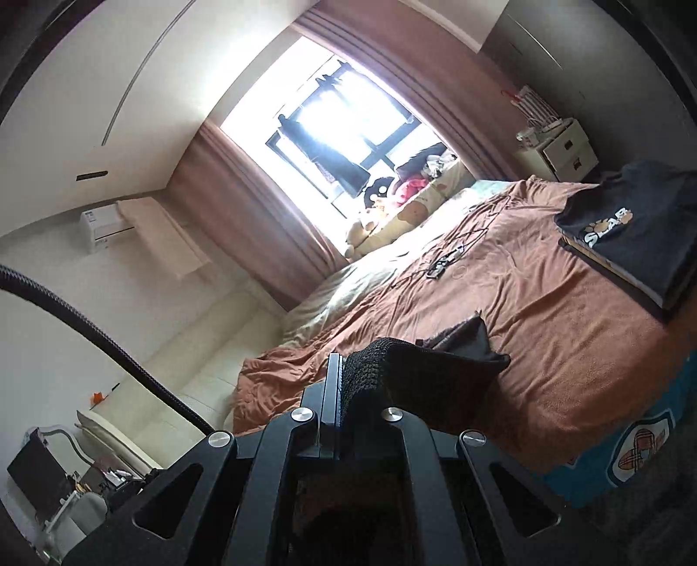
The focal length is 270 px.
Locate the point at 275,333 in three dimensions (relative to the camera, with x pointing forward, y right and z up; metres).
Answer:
(2.109, -0.555, -0.263)

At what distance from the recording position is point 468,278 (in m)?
0.696

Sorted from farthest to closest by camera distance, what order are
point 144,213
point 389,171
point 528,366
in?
point 389,171
point 144,213
point 528,366

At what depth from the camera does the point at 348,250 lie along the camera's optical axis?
6.896 feet

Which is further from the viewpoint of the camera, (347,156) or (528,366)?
(347,156)

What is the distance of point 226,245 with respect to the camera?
2.271 m

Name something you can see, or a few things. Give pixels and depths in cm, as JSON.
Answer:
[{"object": "white nightstand", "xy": [563, 147], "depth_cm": 102.0}]

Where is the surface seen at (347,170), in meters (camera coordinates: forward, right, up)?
(2.161, 0.010, 1.082)

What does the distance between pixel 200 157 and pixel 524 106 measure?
8.280 feet

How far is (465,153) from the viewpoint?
1540 millimetres

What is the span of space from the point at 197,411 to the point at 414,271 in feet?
4.198

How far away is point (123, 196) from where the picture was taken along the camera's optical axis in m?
1.631

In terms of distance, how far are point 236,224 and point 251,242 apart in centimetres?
20.9

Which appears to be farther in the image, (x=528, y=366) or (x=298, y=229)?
(x=298, y=229)

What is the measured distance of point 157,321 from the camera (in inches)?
57.75

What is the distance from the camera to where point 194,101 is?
1438 millimetres

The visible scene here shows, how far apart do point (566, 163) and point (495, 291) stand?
4.260ft

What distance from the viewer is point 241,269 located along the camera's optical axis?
2364 millimetres
